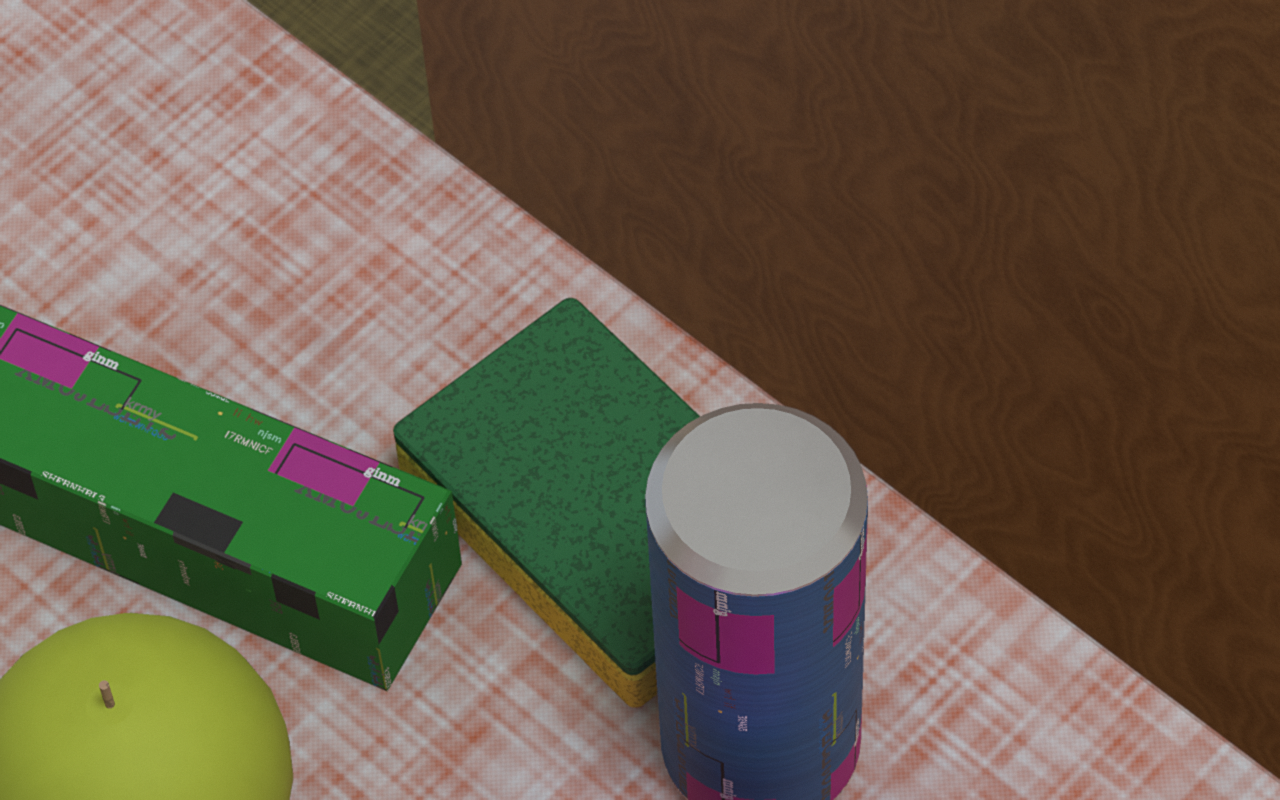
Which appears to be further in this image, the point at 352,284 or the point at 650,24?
the point at 650,24

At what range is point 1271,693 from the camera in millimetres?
1357

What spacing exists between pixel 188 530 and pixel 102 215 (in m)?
0.142

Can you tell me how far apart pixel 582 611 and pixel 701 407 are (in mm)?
88

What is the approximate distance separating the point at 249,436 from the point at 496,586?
0.080 metres

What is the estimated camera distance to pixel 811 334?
4.679ft

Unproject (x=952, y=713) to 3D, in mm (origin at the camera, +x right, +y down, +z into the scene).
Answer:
(83, 84, 1074)

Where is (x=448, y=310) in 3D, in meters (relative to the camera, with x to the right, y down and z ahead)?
(-0.055, -0.025, 1.147)

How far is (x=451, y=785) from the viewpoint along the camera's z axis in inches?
42.02

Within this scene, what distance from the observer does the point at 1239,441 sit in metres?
1.256

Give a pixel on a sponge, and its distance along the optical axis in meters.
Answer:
(558, 480), 1.087 meters

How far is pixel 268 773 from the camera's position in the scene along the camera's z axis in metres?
1.012

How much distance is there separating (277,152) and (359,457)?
14.0 cm

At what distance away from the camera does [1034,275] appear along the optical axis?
127.9 cm

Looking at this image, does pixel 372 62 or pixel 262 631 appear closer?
pixel 262 631

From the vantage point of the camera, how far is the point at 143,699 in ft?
3.277

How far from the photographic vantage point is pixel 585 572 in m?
1.071
